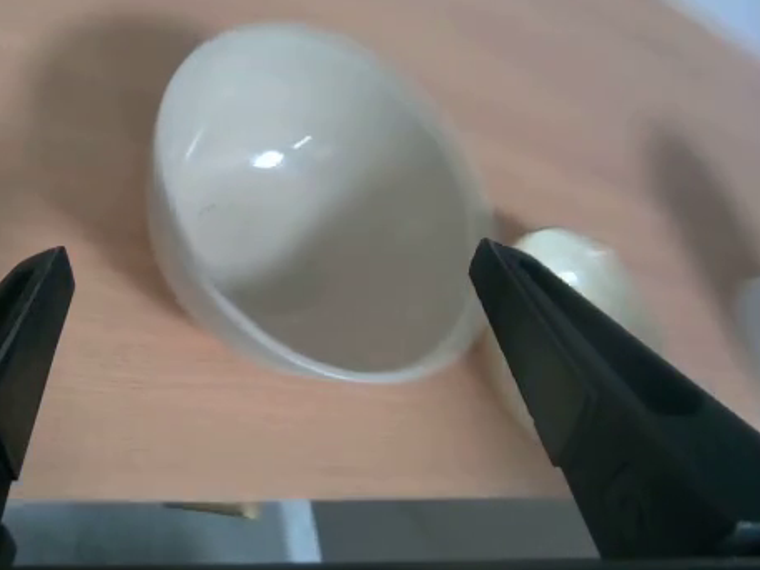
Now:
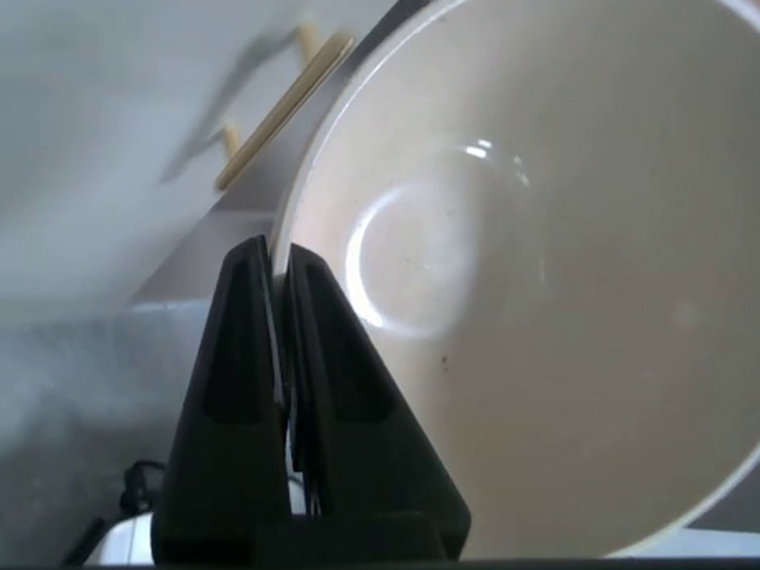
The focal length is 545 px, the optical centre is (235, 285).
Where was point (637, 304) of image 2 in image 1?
out of view
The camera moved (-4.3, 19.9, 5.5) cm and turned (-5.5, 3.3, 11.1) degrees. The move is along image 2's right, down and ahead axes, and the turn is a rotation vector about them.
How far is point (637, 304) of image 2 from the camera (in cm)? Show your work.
In image 1: out of view, so can't triangulate
Depth ≈ 16.4 cm
